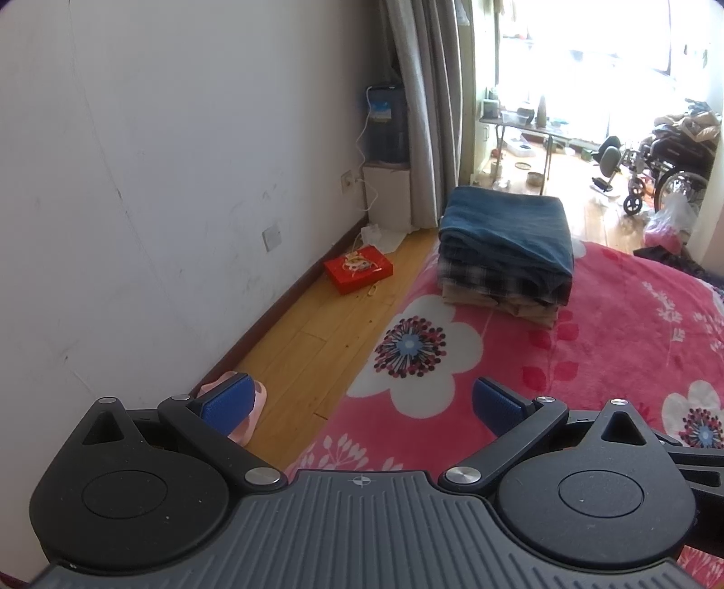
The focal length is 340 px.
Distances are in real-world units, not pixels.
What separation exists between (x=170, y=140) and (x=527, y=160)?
2395 millimetres

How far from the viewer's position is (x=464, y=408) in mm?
425

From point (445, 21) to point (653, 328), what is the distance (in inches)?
54.71

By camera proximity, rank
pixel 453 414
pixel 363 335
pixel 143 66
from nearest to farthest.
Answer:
pixel 453 414 → pixel 143 66 → pixel 363 335

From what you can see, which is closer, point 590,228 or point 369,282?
point 369,282

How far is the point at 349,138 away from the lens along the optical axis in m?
1.322

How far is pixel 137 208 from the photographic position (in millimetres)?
641

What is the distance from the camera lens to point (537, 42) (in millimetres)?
1832

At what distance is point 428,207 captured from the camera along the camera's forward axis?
151.8cm

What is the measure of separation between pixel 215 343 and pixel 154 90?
0.764 metres

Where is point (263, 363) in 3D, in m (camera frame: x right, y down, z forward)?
(-0.336, 0.222, 1.083)

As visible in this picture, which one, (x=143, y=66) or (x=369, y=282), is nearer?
(x=143, y=66)

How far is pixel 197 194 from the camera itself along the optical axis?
79.2 cm

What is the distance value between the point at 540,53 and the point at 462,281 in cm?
264.5

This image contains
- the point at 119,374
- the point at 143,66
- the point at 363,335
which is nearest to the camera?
the point at 143,66

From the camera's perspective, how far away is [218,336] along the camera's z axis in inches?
39.51

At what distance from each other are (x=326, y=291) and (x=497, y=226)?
891 mm

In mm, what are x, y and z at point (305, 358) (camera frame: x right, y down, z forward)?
(-191, 200, 1086)

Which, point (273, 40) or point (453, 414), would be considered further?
point (273, 40)

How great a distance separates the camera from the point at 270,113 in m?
0.925

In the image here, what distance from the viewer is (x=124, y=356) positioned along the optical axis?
0.702m

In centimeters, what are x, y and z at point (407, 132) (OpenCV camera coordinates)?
(19.3, -70.9, 132.8)

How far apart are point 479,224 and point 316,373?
710mm
